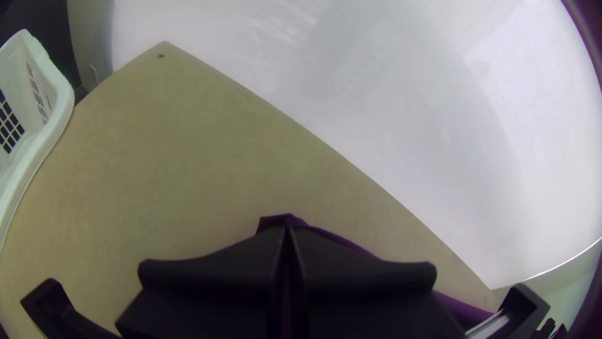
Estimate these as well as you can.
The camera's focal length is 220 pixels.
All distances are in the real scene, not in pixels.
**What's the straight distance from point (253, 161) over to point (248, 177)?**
~0.7 inches

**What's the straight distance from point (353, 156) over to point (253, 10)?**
~12.0 inches

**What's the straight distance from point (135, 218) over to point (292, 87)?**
~11.7 inches

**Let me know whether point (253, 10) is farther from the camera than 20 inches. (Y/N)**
N

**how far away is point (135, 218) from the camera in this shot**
~5.1 inches

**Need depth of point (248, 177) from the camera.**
~7.2 inches

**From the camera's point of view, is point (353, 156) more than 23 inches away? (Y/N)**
N

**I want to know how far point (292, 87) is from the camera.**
~13.3 inches

